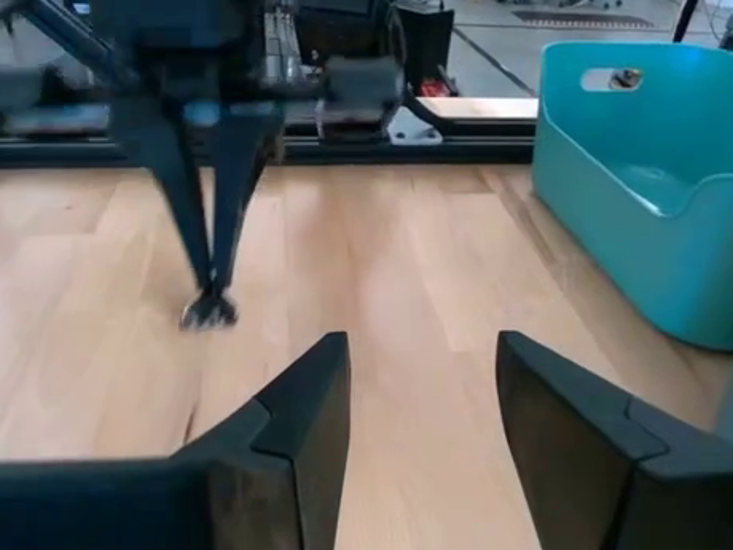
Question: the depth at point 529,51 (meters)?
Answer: 3.595 m

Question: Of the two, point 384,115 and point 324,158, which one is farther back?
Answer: point 324,158

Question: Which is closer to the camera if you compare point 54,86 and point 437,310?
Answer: point 54,86

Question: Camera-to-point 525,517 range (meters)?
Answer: 0.225 m

